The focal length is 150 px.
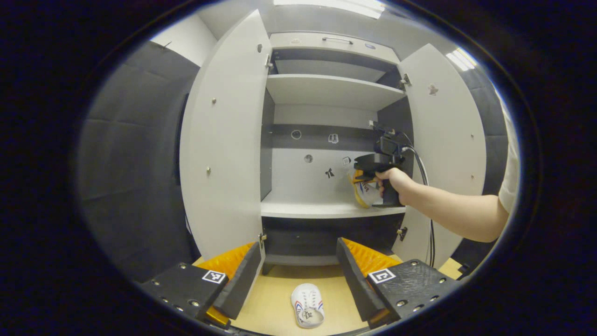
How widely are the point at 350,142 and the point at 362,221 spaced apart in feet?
1.39

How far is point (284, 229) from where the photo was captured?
61.1cm

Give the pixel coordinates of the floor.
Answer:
[270,303]

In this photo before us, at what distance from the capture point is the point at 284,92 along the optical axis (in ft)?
1.67

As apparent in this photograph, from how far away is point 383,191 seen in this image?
0.34 meters

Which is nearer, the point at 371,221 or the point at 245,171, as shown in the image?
the point at 245,171

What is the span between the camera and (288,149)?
0.66 meters

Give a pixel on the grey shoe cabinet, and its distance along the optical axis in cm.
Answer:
(326, 91), 47.8 cm

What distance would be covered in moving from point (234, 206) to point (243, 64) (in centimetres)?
31.1

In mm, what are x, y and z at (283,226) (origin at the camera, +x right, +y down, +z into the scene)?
(-70, 295, 632)

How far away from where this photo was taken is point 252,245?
0.13 meters

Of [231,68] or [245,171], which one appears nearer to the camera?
[231,68]

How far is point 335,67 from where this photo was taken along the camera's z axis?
49.0 cm

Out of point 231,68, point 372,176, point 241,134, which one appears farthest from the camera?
point 372,176

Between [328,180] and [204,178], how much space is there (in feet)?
1.84

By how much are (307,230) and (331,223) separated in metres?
0.11

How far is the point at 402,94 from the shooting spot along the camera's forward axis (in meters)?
0.38

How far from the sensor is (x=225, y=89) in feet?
0.57

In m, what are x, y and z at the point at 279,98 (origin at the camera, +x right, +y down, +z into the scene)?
(-0.082, -0.341, 0.568)
